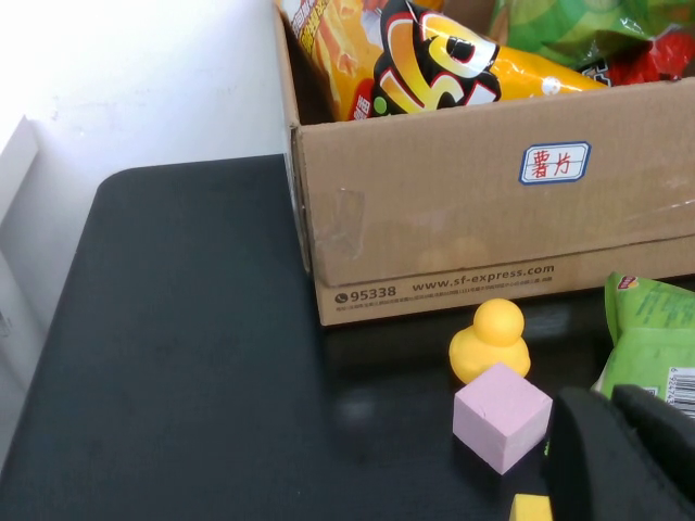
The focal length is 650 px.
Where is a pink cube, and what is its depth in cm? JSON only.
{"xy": [501, 411], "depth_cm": 35.0}
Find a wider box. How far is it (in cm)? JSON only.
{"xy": [428, 212], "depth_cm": 38.4}
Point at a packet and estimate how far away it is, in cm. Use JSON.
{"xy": [387, 56], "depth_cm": 36.6}
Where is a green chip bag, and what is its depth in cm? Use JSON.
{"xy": [576, 33], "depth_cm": 37.5}
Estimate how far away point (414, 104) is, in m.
0.368
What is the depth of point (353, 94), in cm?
39.4
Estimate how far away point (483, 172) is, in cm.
36.8
